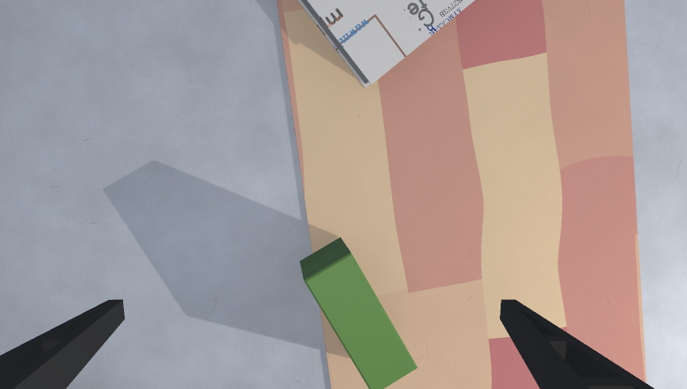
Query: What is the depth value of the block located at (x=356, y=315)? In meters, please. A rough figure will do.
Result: Approximately 0.27m.
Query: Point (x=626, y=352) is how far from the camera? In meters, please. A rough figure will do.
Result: 0.35m, roughly.
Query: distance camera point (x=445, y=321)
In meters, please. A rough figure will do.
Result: That's 0.33m.
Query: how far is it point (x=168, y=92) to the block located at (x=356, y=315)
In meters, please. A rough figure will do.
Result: It comes to 0.17m.
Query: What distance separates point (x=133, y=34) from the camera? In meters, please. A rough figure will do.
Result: Roughly 0.29m from the viewpoint.
